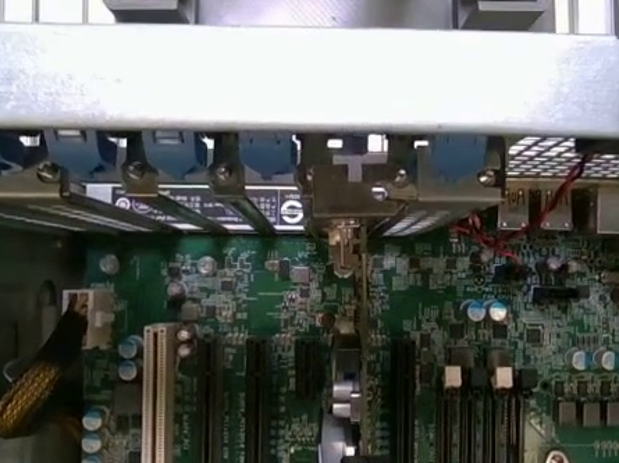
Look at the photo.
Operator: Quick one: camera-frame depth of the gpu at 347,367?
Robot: 6.8 in
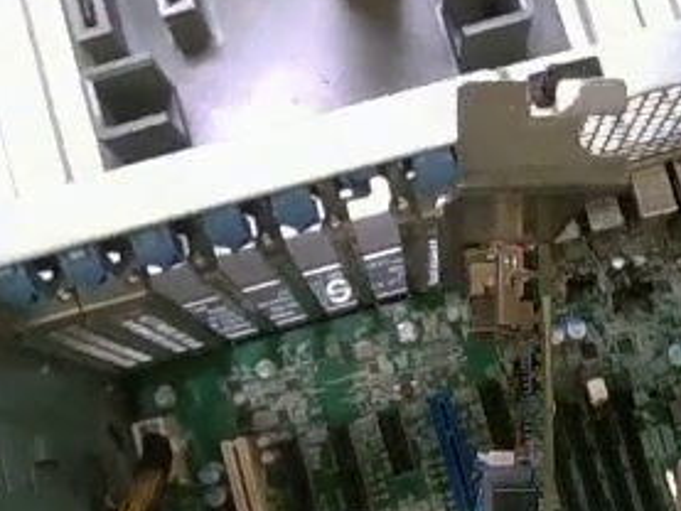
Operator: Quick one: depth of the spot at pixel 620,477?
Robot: 14.3 in
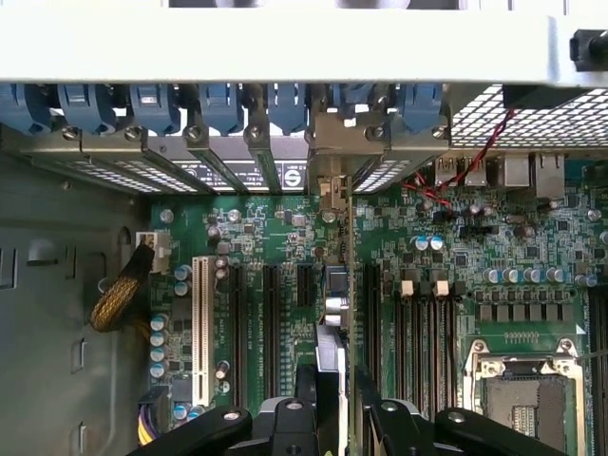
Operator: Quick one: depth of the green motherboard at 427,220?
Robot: 9.3 in
